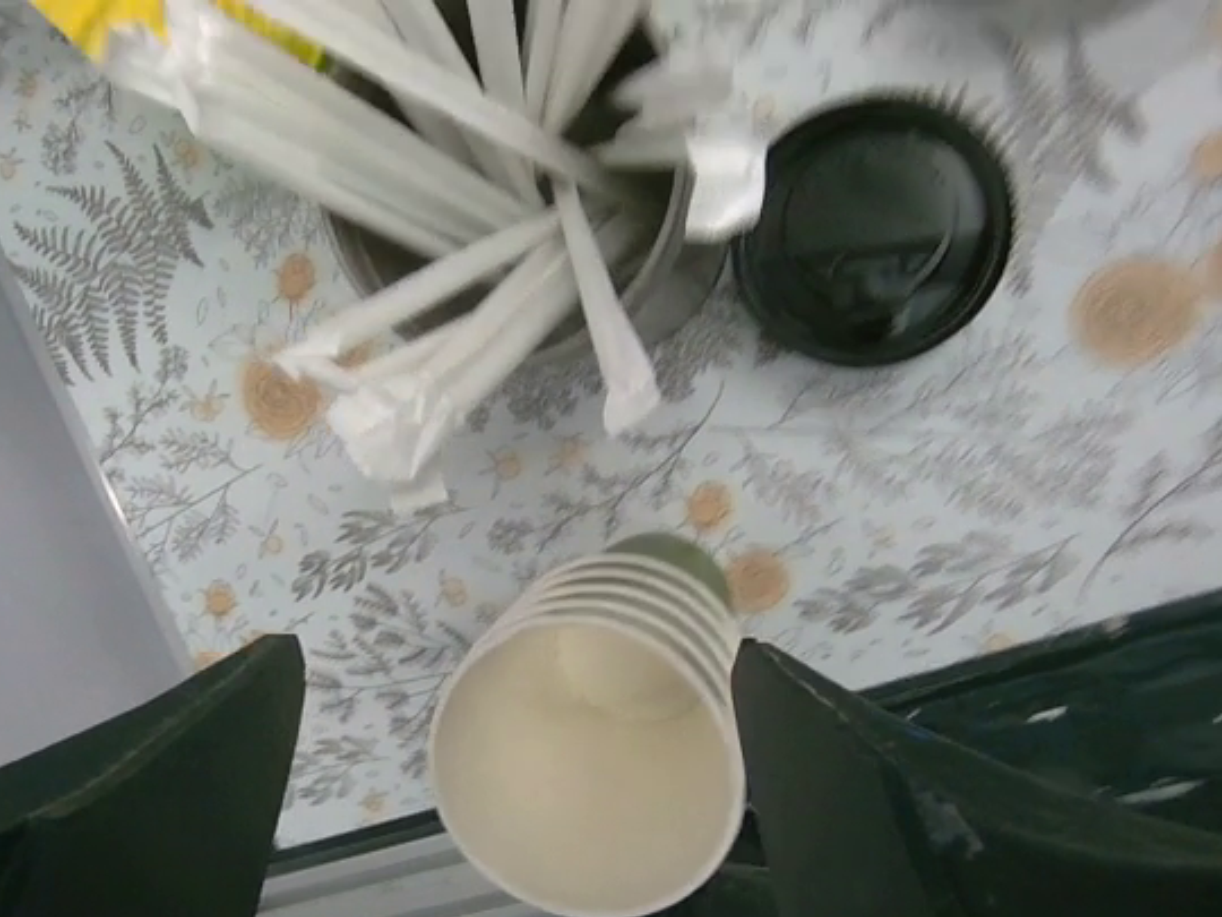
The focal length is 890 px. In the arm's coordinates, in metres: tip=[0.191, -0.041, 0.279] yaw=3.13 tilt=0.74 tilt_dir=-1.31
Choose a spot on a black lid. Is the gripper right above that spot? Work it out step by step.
Black lid: at (872, 225)
Going straight down, the gripper lands at: (664, 499)
Gap right in the image ~ 0.075 m
Gap up in the image ~ 0.106 m
Image right, in the arm's axes = (cos(yaw), sin(yaw)) = (cos(3.13), sin(3.13)) = (-1.000, 0.012)
Image up, in the arm's axes = (-sin(yaw), cos(yaw)) = (-0.012, -1.000)
Move = gap right * image right + gap up * image up = 0.075 * (-1.000, 0.012) + 0.106 * (-0.012, -1.000) = (-0.076, -0.105) m
Target = tip + move = (0.191, -0.041) + (-0.076, -0.105) = (0.115, -0.146) m
Distance to move = sqrt((-0.076)**2 + (-0.105)**2) = 0.130 m
Lined up (within 0.02 m)? 0.130 >= 0.02, so no
